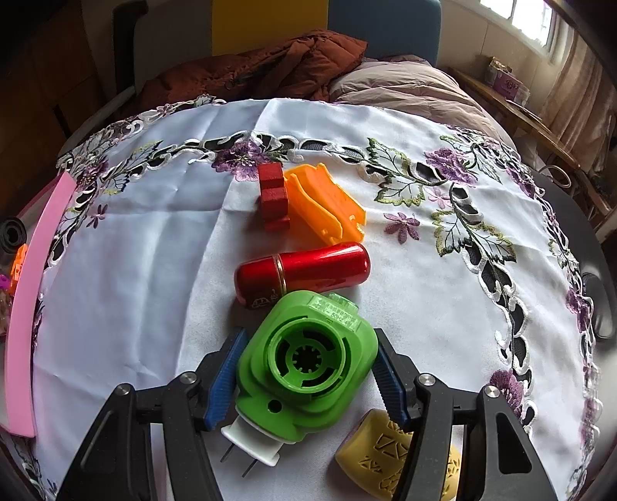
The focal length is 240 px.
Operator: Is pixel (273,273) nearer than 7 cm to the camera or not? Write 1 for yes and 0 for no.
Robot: 0
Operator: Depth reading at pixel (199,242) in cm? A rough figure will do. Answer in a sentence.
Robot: Pixel (199,242) lies at roughly 14 cm from the camera.
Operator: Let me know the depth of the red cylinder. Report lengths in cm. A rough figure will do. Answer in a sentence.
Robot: Looking through the camera, the red cylinder is about 11 cm away.
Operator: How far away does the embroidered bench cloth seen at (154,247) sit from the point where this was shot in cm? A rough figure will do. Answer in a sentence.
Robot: The embroidered bench cloth seen at (154,247) lies at roughly 14 cm from the camera.
